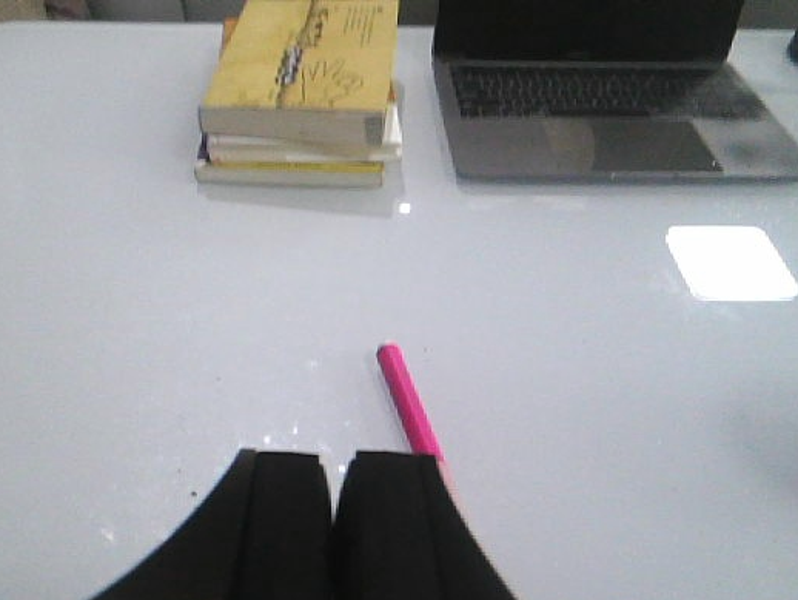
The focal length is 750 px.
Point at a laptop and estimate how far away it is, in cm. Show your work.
Location: (559, 88)
Edges: (438, 90), (749, 90)
Apparent size = 749 - 438 = 311 px
True size ≈ 29.5 cm
Depth = focal length × true size / apparent size = 750 × 29.5 / 311 = 71.1 cm
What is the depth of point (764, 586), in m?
0.385
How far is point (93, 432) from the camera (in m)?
0.444
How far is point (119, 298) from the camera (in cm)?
52.3
